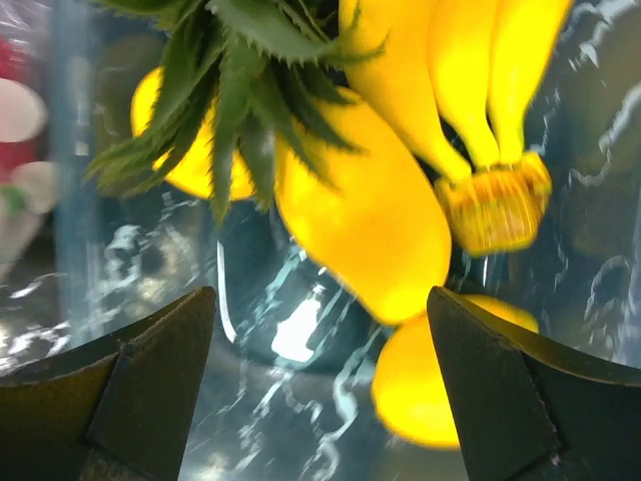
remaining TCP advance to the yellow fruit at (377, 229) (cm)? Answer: Around 3.0 cm
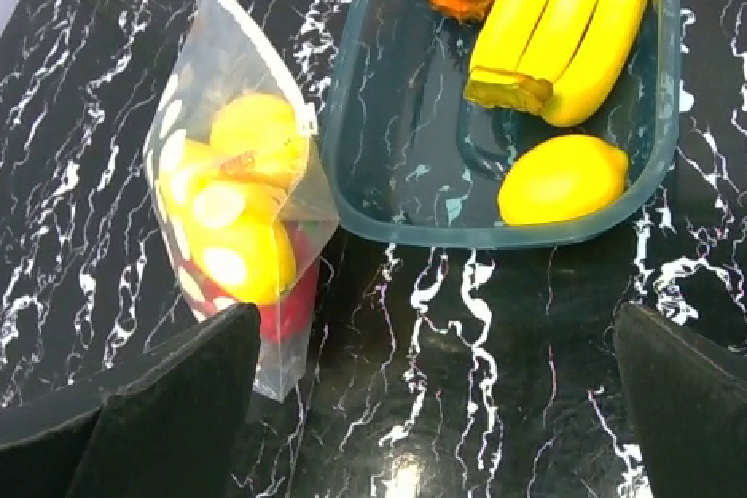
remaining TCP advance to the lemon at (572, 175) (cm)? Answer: Around 21.0 cm
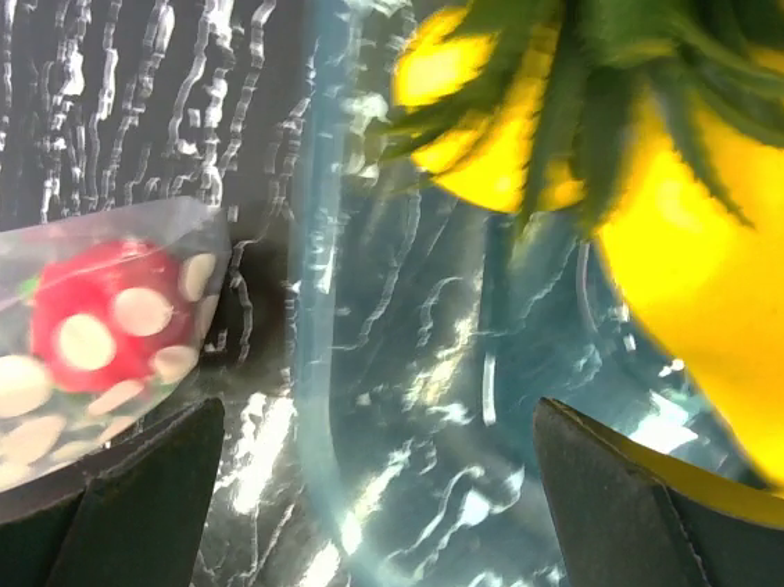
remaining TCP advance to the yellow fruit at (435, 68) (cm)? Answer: Around 7.8 cm
